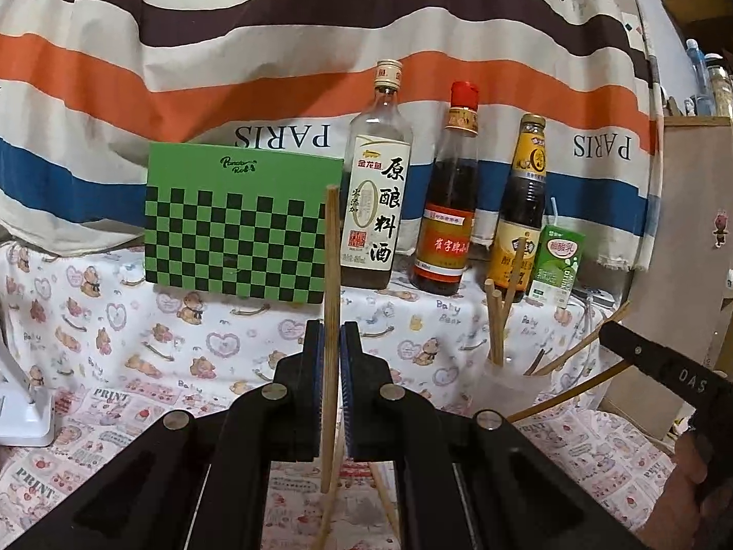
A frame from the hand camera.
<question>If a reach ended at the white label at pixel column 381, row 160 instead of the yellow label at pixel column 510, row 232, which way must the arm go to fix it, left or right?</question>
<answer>Right.</answer>
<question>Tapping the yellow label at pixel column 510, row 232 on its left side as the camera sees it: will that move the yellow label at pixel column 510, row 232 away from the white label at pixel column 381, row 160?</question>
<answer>Yes.</answer>
